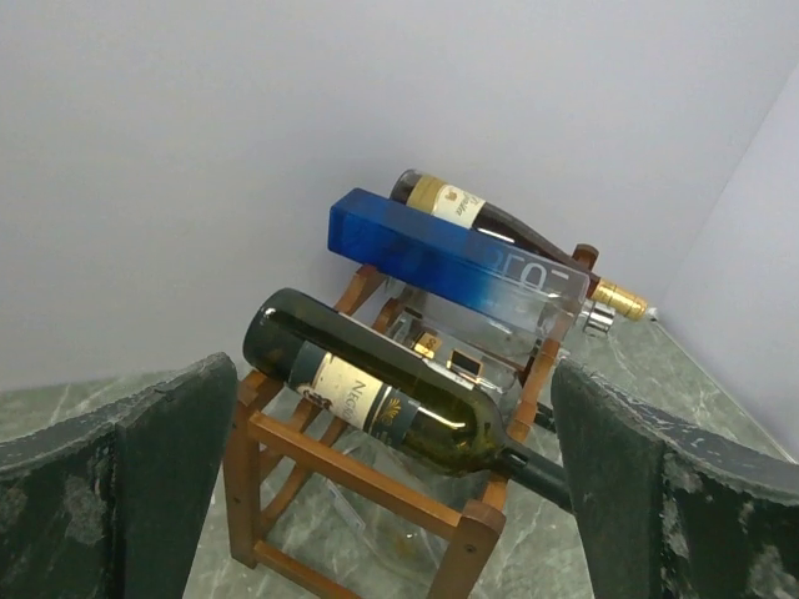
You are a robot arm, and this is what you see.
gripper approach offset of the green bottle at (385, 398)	11.5 centimetres.
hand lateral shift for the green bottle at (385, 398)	1.6 centimetres to the left.
